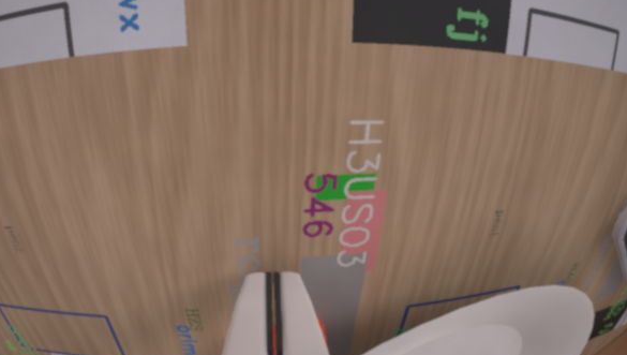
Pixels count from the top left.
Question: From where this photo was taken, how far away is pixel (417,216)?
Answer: approx. 11.6 centimeters

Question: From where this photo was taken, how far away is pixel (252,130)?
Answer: approx. 9.5 centimeters

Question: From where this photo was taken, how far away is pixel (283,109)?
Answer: approx. 9.4 centimeters

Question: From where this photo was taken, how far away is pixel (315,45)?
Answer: approx. 8.7 centimeters

